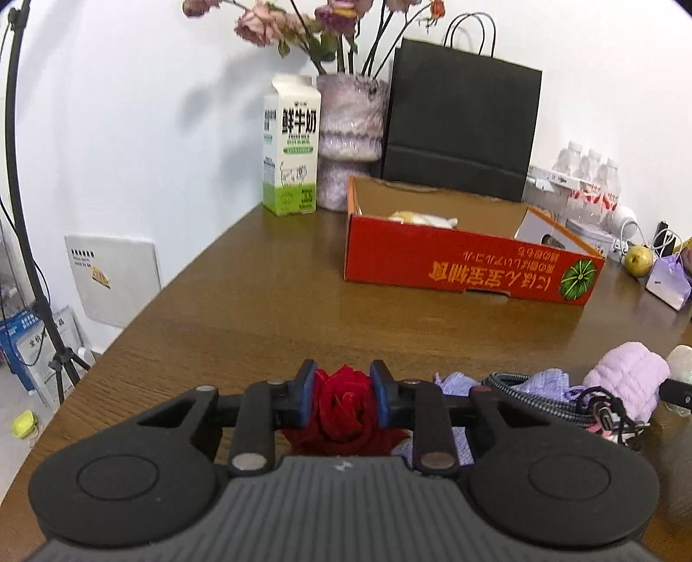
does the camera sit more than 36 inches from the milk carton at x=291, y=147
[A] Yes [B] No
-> B
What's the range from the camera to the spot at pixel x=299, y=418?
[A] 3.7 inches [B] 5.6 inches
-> A
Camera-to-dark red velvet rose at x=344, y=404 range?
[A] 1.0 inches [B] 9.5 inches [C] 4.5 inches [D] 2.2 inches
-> C
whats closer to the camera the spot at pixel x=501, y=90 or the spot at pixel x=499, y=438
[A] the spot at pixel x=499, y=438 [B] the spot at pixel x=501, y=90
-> A
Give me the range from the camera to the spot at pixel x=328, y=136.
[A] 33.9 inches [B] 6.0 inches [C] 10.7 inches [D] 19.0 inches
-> D
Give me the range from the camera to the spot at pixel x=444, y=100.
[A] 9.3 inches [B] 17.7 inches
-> B
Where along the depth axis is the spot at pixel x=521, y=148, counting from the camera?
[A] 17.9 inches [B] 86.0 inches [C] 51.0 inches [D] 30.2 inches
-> A
